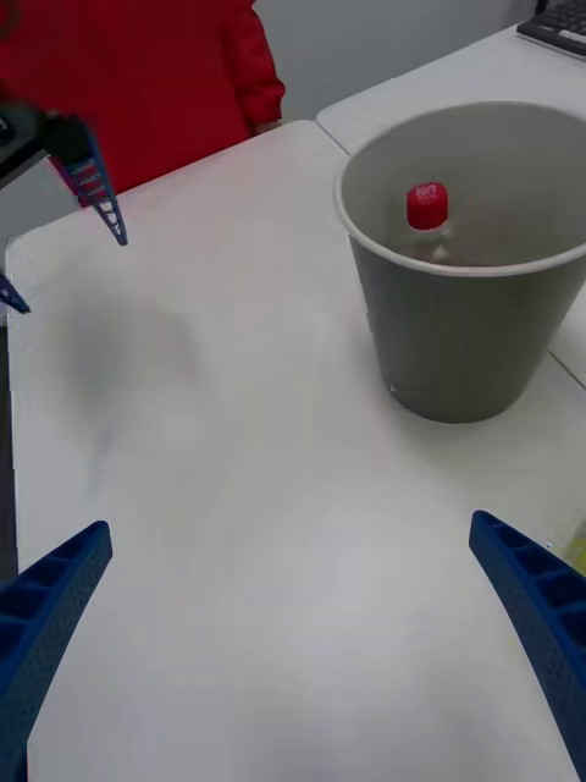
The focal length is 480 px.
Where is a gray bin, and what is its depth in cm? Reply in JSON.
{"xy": [471, 342], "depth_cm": 35.7}
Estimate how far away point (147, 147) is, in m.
0.843
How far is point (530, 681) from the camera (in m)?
0.355
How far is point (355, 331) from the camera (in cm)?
58.2
